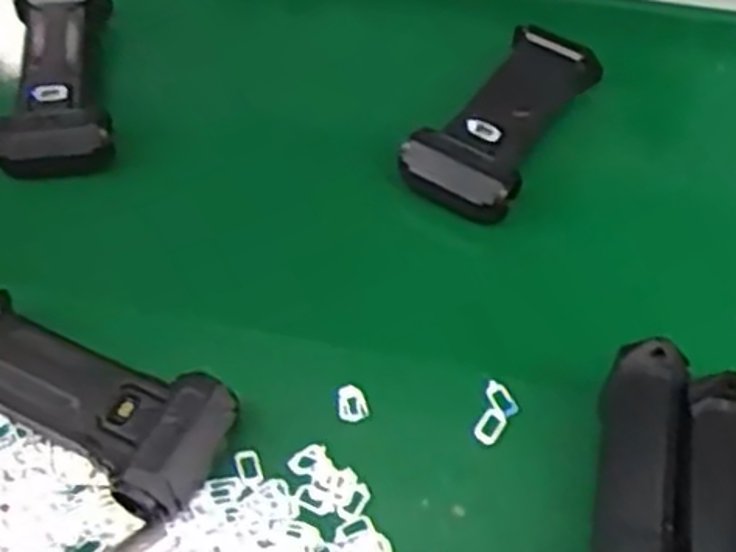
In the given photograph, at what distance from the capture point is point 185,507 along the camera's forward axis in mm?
498

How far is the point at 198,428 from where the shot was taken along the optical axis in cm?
49.7

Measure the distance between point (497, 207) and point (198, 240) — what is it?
24.46 inches

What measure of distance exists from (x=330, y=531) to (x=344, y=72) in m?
0.549

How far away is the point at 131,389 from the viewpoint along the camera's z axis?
0.510 m

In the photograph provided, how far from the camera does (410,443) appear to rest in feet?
1.754

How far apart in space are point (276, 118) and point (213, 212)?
0.167 meters

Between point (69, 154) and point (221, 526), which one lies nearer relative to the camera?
point (221, 526)

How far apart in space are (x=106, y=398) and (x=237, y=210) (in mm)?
669

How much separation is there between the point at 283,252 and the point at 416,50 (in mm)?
435

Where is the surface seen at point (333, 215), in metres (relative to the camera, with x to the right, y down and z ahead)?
(-0.038, -0.067, 1.114)

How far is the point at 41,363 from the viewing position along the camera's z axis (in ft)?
1.713

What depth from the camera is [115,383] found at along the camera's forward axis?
511 mm

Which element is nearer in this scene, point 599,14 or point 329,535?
point 329,535

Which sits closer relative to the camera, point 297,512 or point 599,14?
point 297,512

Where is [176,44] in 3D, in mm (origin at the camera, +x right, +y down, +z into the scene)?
(-185, -223, 963)

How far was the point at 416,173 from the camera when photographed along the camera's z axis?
63.2 cm

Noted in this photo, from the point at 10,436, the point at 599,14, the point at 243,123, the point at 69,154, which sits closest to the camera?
the point at 10,436

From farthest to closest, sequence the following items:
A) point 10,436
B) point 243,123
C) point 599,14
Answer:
point 243,123
point 599,14
point 10,436

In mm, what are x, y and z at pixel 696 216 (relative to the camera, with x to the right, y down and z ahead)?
(327, -59, 1017)

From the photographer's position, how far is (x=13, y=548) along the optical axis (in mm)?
493

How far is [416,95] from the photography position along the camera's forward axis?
0.949 m

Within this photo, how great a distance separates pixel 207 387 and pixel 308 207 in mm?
622
